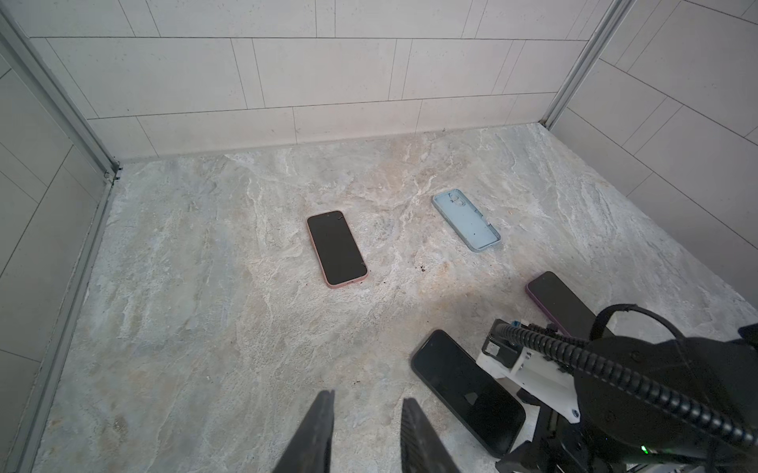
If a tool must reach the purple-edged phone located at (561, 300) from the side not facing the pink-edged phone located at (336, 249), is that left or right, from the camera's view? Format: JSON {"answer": "right"}
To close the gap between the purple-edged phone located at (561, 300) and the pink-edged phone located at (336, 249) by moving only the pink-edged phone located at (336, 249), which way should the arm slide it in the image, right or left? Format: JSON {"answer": "right"}
